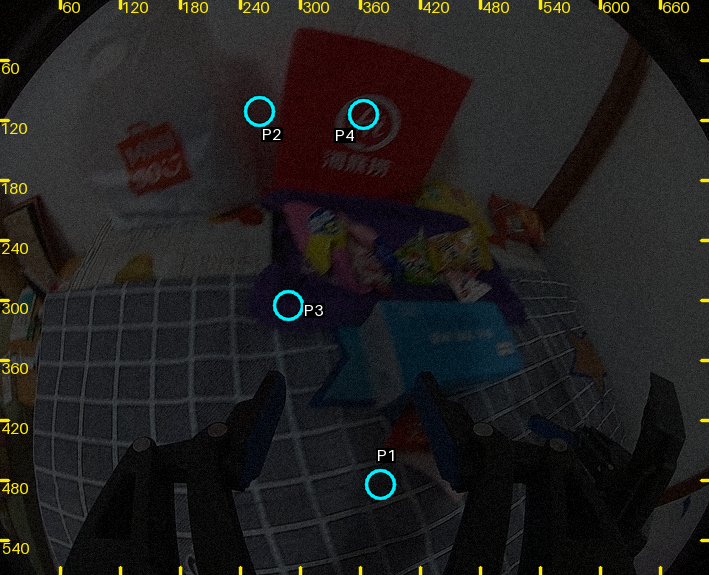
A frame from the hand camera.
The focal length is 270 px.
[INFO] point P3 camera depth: 23.7 cm
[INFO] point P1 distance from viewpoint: 19.4 cm
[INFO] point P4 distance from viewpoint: 28.4 cm
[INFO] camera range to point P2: 32.3 cm
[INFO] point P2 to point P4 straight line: 17.0 cm
